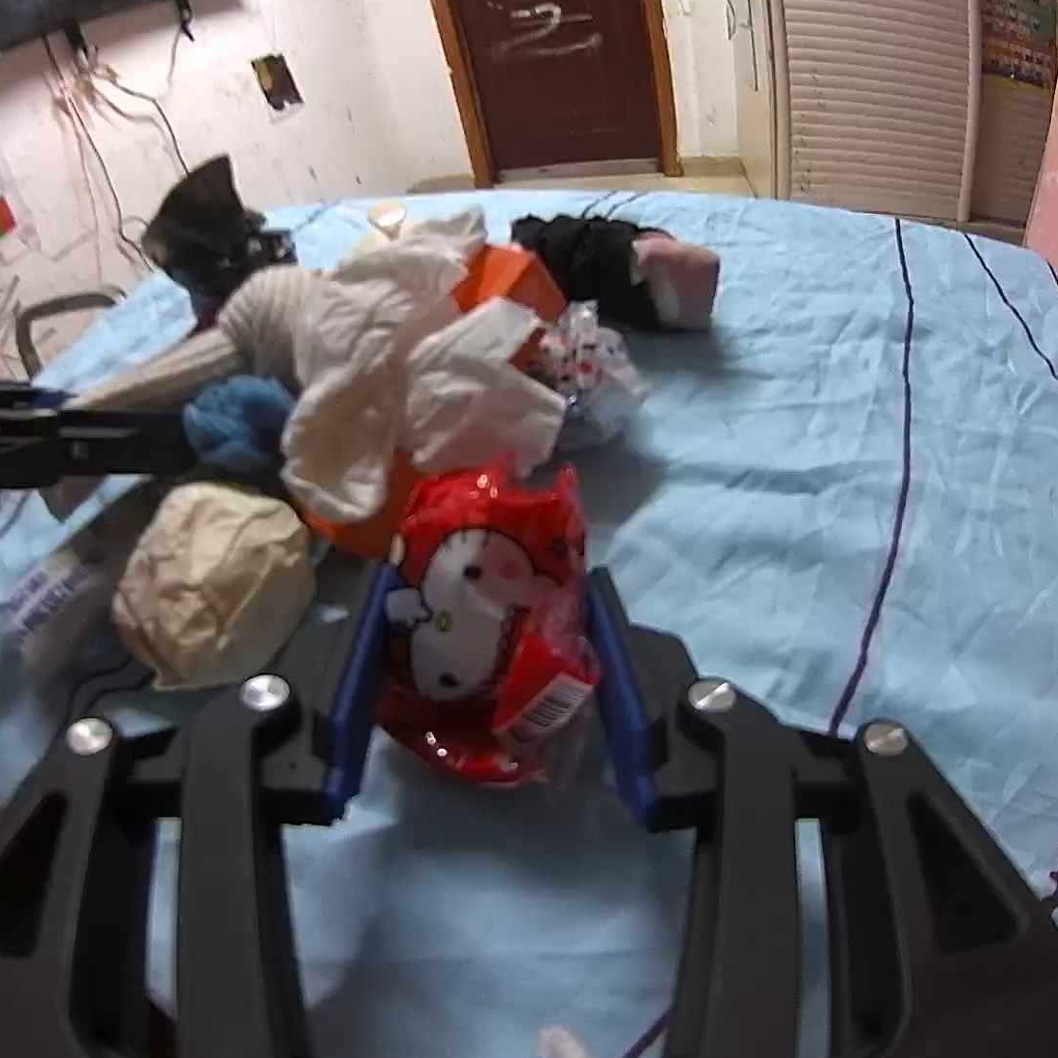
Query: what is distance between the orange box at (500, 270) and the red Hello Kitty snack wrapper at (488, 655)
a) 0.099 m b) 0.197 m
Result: a
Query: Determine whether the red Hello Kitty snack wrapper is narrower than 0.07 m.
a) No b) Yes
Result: b
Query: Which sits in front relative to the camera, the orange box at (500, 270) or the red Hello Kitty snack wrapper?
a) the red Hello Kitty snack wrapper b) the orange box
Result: a
